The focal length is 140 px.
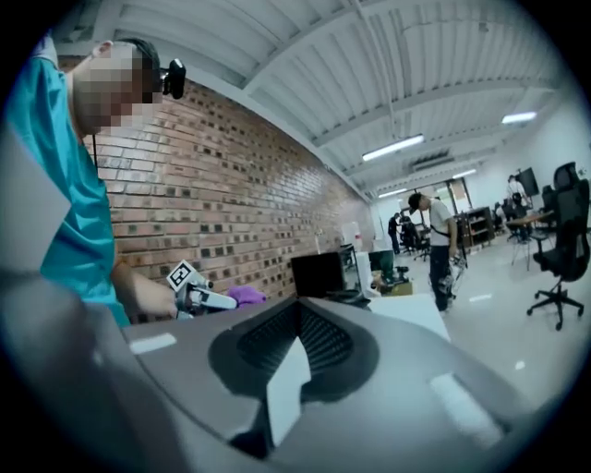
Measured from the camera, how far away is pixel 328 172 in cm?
236.2

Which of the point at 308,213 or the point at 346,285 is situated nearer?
the point at 346,285

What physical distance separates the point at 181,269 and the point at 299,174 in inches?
58.73

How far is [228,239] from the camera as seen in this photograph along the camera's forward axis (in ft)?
2.445

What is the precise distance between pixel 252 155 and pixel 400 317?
137.9 cm

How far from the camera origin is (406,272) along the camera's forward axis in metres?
2.673

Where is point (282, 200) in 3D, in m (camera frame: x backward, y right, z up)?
(-1.190, -0.124, 0.261)

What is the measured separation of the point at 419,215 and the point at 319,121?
5.324 metres

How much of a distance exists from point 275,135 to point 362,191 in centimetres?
428.5

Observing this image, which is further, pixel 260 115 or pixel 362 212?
pixel 362 212

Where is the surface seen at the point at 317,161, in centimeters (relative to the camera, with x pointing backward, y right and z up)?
(-207.3, 33.0, 111.1)

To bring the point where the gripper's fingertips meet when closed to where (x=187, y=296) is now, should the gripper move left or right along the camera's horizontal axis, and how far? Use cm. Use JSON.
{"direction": "left", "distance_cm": 23.3}

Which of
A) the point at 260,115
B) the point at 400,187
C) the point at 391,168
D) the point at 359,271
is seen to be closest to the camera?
the point at 260,115

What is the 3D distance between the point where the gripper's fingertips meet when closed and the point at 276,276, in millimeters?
915

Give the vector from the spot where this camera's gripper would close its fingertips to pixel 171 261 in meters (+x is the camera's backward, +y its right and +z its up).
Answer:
(-0.386, -0.552, -0.085)

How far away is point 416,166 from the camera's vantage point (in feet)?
10.635

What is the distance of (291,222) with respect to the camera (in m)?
1.232

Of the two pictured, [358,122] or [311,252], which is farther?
[358,122]

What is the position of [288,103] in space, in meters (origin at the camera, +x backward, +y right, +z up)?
(-1.489, -0.106, 1.708)

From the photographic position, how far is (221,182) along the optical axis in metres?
0.766

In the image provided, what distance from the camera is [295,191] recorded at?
1379 mm

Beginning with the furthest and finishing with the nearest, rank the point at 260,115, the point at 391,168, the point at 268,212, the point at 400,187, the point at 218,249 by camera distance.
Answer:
the point at 400,187 > the point at 391,168 > the point at 260,115 > the point at 268,212 > the point at 218,249

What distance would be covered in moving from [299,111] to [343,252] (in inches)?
79.44

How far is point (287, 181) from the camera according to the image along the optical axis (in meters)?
1.314

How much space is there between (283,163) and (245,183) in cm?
57.5

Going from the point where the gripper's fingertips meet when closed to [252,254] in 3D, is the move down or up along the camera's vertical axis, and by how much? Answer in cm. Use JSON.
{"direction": "down", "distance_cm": 9.6}

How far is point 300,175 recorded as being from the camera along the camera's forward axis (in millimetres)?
1549
